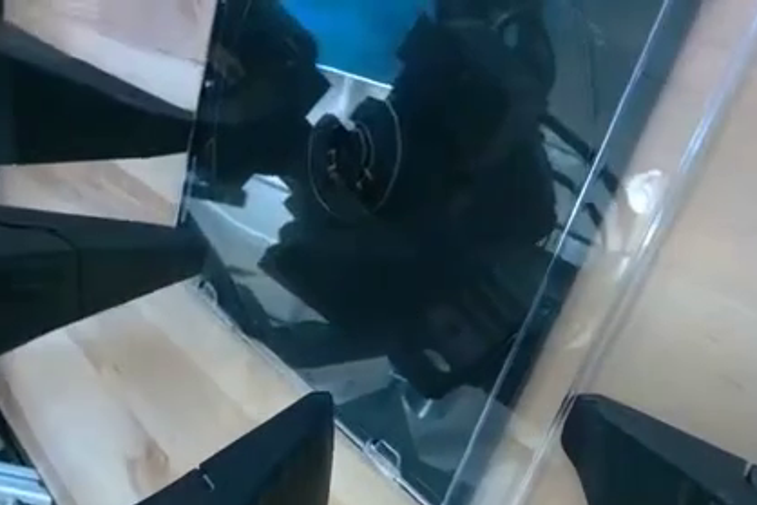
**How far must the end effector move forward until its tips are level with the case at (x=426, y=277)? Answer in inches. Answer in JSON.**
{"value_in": 0.7}

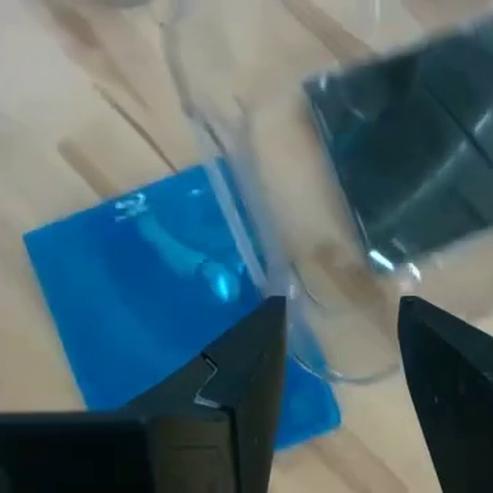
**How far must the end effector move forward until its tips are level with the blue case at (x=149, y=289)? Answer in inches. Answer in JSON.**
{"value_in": 5.6}

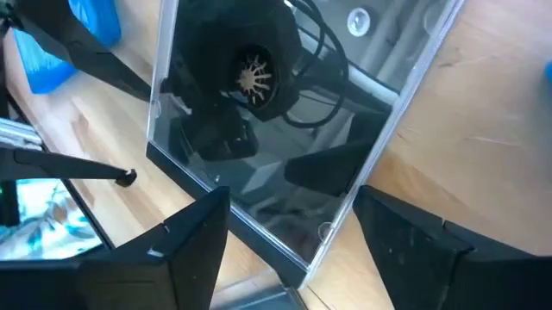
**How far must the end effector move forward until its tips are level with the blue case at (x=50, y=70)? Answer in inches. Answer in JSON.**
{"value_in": 5.5}

